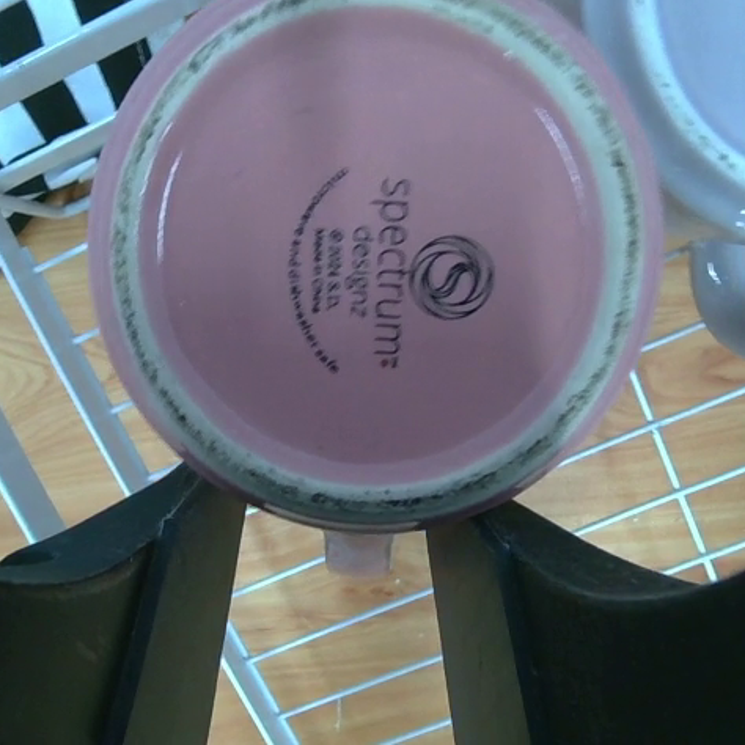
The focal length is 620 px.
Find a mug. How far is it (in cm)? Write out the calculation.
Location: (378, 214)
Edges: (91, 282), (657, 282)
Size in the image = 657 - 91 = 566 px
True size ≈ 8.0 cm
Distance from the camera = focal length * true size / size in the image = 620 * 8.0 / 566 = 8.8 cm
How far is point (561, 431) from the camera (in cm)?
8.7
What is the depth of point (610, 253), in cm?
8.5
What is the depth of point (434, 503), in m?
0.09
